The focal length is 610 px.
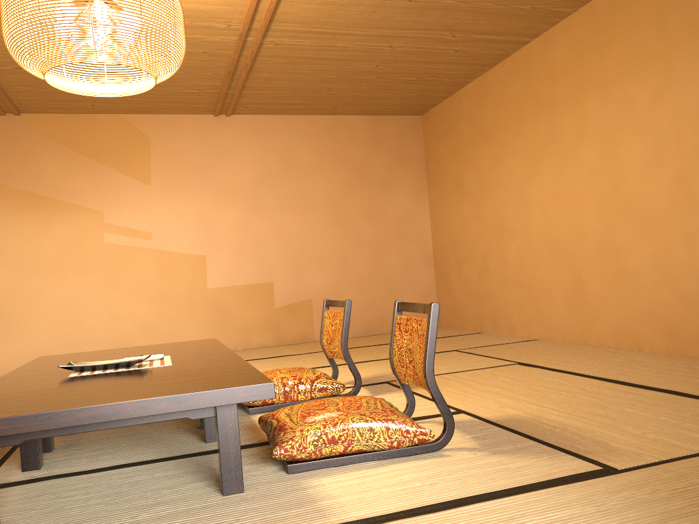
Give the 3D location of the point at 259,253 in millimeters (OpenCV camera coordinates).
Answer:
(-968, -221, 6479)

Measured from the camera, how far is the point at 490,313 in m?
5.97

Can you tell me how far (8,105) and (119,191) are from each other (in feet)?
3.94

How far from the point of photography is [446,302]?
270 inches

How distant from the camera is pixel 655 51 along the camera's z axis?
3.83 metres

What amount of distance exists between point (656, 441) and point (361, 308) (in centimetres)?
477

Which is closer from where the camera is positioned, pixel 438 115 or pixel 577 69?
pixel 577 69

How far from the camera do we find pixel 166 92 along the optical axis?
556cm

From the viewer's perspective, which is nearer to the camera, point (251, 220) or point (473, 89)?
point (473, 89)

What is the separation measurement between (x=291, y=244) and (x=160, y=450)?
164 inches

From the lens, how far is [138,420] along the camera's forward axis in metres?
1.88

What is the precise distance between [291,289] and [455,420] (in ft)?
13.4

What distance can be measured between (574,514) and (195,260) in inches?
206

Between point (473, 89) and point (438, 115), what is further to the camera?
point (438, 115)

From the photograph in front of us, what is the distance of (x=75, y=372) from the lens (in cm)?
256

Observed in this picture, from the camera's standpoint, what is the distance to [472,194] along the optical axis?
6.12 m

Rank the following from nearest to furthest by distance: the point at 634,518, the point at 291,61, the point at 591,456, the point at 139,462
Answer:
1. the point at 634,518
2. the point at 591,456
3. the point at 139,462
4. the point at 291,61

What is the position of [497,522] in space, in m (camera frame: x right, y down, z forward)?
(0.38, 0.64, 1.56)

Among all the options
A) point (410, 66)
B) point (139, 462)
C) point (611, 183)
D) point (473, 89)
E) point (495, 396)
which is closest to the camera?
point (139, 462)

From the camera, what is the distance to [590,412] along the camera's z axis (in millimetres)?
2611

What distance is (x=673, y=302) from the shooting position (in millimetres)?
3840

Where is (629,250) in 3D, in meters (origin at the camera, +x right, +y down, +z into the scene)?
(1.93, -0.16, 4.16)

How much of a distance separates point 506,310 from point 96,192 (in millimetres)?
4160
